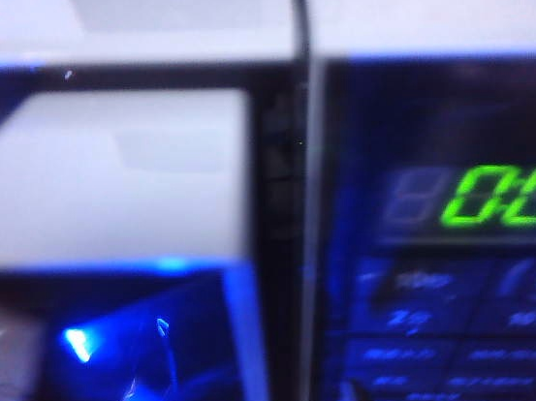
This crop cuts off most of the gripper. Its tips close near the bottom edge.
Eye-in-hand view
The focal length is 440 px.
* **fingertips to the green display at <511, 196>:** 68 millimetres
